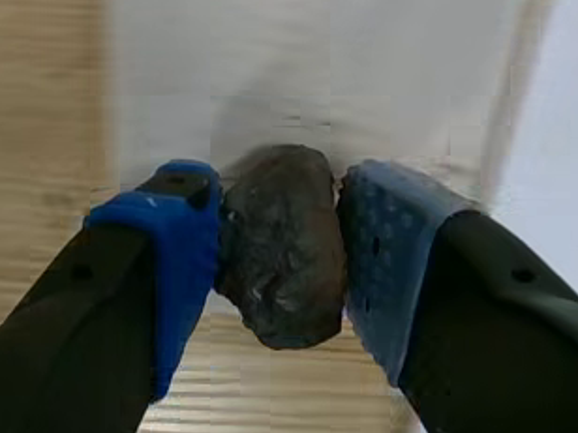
* **est. length of the dark lumpy mineral at pixel (282, 268):** 36 millimeters.
* **required jaw opening for the dark lumpy mineral at pixel (282, 268):** 22 millimeters.
